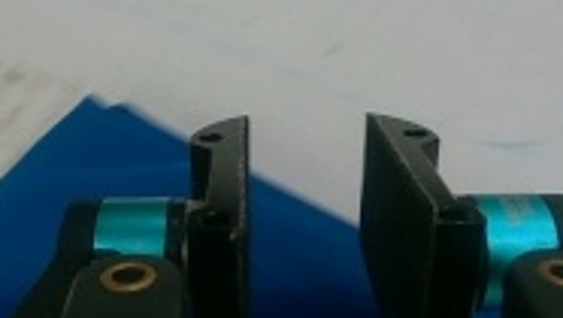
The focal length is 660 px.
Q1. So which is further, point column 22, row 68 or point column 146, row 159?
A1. Point column 22, row 68

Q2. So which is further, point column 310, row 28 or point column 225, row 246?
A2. Point column 310, row 28

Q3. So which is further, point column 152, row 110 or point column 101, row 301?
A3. Point column 152, row 110

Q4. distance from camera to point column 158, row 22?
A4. 21.0cm

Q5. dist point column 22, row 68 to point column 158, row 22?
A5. 4.6cm

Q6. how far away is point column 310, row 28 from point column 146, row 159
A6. 6.5cm

